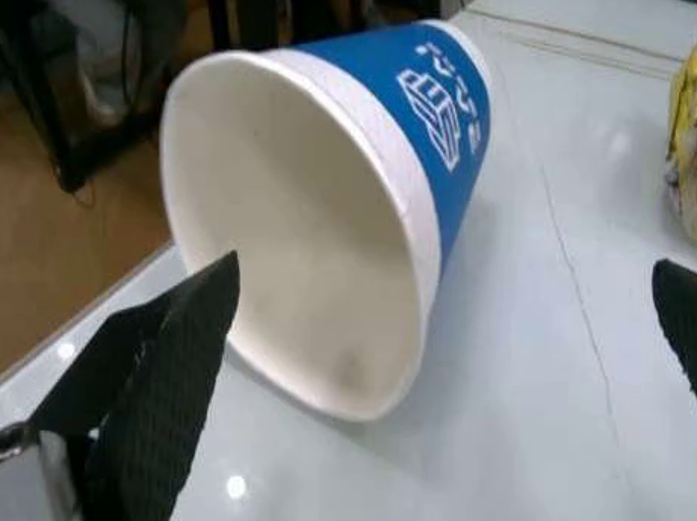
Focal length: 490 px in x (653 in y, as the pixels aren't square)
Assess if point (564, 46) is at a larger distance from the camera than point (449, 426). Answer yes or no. Yes.
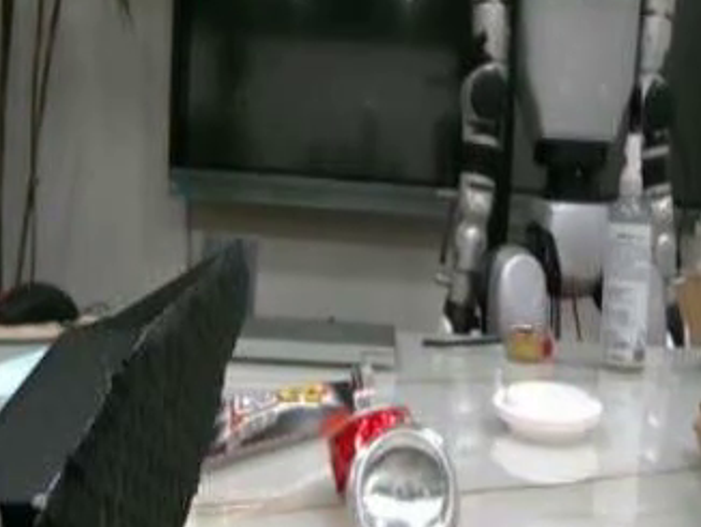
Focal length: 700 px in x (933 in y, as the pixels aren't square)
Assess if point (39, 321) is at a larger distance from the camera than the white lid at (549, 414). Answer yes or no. Yes.
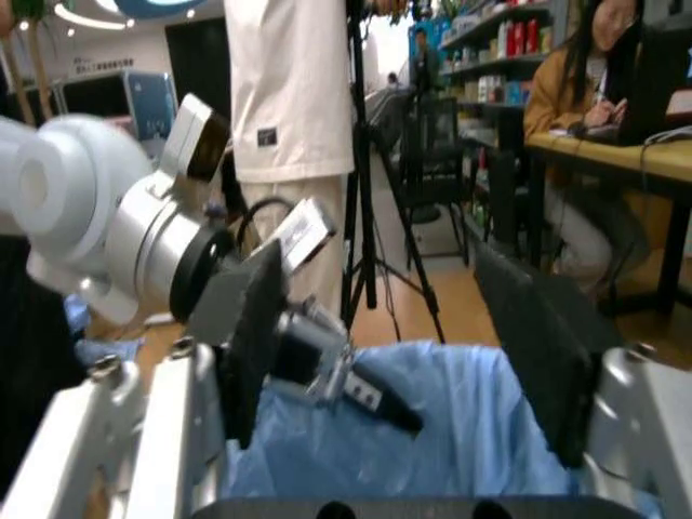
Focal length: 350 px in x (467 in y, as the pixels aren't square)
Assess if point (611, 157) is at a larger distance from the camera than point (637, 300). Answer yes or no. No.
